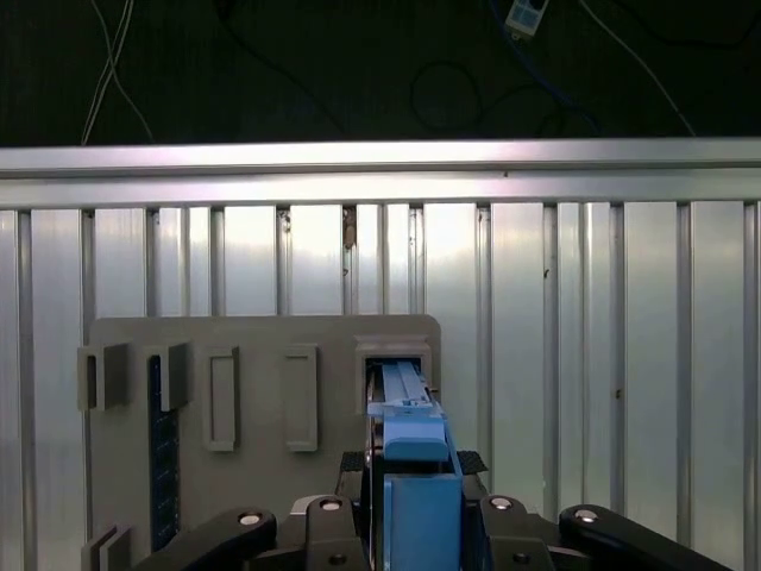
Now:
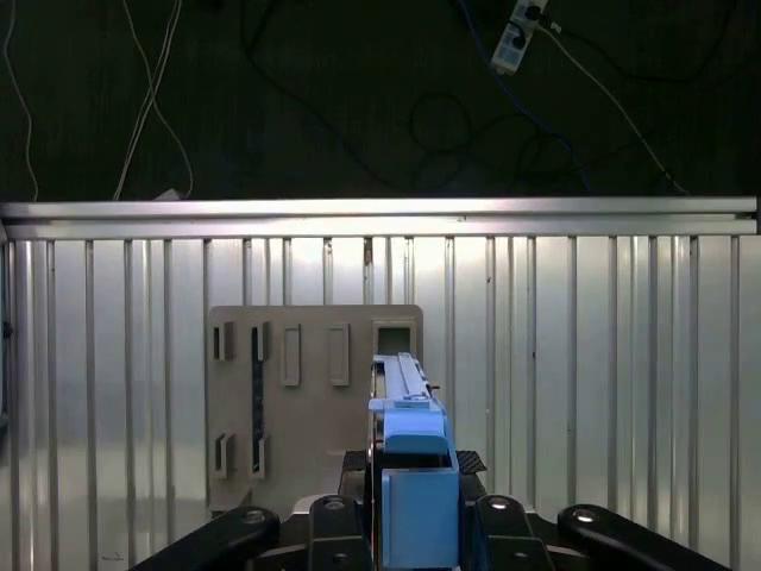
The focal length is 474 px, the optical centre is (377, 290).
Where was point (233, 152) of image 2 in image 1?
[206, 131]
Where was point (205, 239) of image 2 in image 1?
[84, 210]
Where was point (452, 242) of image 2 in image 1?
[487, 211]
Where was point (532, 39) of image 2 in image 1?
out of view
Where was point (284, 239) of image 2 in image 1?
[213, 209]
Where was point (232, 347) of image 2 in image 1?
[126, 388]
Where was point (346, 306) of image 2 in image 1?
[313, 318]
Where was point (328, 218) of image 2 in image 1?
[286, 176]
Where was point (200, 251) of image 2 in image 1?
[76, 229]
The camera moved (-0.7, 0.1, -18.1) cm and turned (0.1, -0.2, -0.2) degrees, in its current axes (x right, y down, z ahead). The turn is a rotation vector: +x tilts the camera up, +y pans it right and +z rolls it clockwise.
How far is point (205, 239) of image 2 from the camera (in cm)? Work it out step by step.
In image 1: (84, 210)
Lens distortion: small
With the camera's turn undone = (84, 210) rotated by (-0.1, 0.2, 0.2) degrees = (87, 210)
Shift in x = 87 - 205 = -118 px
Pixels from centre = 87 - 377 = -290 px
Depth = (focal length · move right - pixels from centre · move ahead) / shift = (474 · (-0.7) - (-290) · (-18.1)) / (-118) = (-331.8 - 5249) / (-118) = -5580.8 / (-118) = 47.3 cm
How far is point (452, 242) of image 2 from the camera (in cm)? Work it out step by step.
In image 1: (487, 211)
Lens distortion: small
With the camera's turn undone = (487, 211) rotated by (-0.1, 0.2, 0.2) degrees = (489, 212)
Shift in x = 489 - 452 = 37 px
Pixels from centre = 489 - 377 = 112 px
Depth = (focal length · move right - pixels from centre · move ahead) / shift = (474 · (-0.7) - 112 · (-18.1)) / 37 = (-331.8 - (-2027.2)) / 37 = 1695.4 / 37 = 45.8 cm
